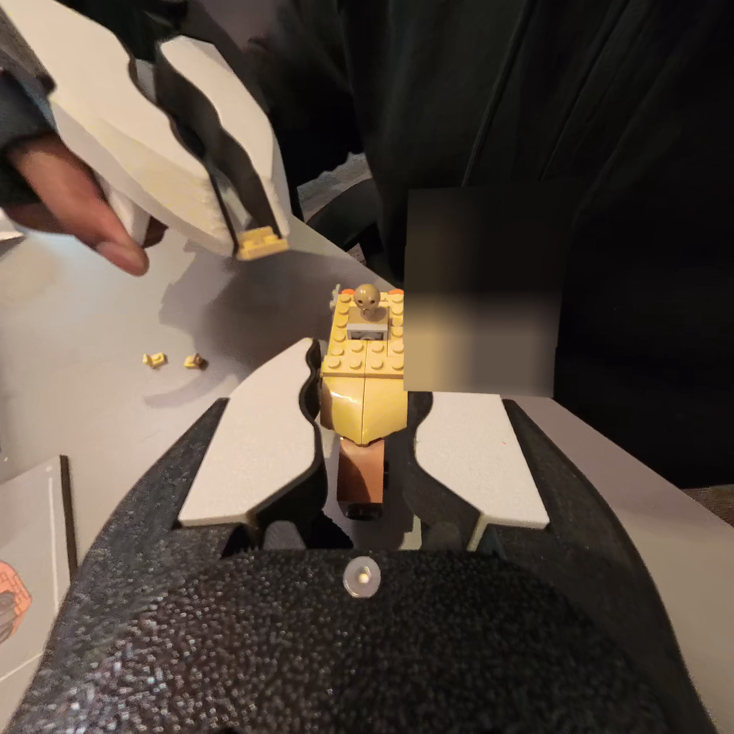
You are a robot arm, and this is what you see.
Which one's nearer, the tan model @ column 363, row 357 or the desk @ column 99, row 337?
Answer: The tan model
The small tan plate @ column 262, row 242 is how far from the camera?
Answer: 10.7 centimeters
Q: distance between the desk @ column 99, row 337 and the small tan plate @ column 262, row 242?
Answer: 20.9 centimeters
Out of the spot at column 401, row 449 and the spot at column 112, row 671, which one is the farther away?
Answer: The spot at column 401, row 449
Which is nearer to us in this shot, the spot at column 712, row 241 or the spot at column 293, row 18?
Answer: The spot at column 712, row 241
